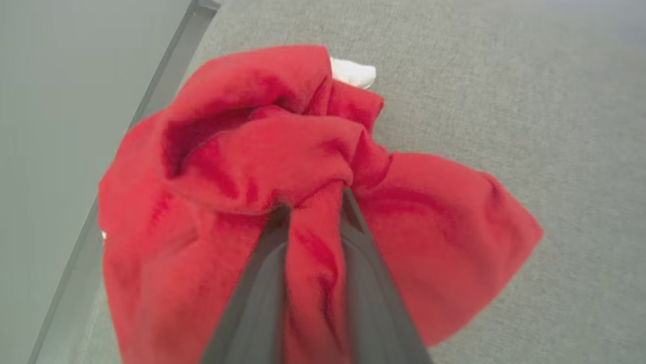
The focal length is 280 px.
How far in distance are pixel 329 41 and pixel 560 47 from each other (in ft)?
0.62

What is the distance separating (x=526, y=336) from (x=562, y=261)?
5.3 cm

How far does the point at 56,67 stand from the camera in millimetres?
346

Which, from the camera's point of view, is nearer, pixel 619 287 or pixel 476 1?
pixel 619 287

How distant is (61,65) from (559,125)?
559mm

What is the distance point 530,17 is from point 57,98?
0.56 m

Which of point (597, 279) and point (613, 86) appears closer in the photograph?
point (597, 279)

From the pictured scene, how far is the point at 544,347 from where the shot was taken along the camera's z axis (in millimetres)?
165

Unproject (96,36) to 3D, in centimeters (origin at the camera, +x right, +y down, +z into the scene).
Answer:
(-32.9, -21.0, 38.2)

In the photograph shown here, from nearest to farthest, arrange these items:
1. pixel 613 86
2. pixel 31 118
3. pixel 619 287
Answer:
1. pixel 619 287
2. pixel 613 86
3. pixel 31 118

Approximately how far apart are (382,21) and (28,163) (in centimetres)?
47.2

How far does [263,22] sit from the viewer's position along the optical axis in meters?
0.23

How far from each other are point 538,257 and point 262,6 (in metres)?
0.29

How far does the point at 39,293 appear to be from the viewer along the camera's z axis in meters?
0.41

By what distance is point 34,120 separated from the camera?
0.34m

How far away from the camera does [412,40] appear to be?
0.21m

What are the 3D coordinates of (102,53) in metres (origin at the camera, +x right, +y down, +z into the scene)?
(-0.331, -0.192, 0.399)

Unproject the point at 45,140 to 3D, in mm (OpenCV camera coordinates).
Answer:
(-380, -56, 364)

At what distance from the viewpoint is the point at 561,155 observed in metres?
0.19

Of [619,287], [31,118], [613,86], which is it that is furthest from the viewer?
[31,118]

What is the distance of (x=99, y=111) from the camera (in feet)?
1.38

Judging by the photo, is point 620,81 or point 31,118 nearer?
point 620,81

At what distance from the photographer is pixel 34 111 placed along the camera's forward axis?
13.34 inches
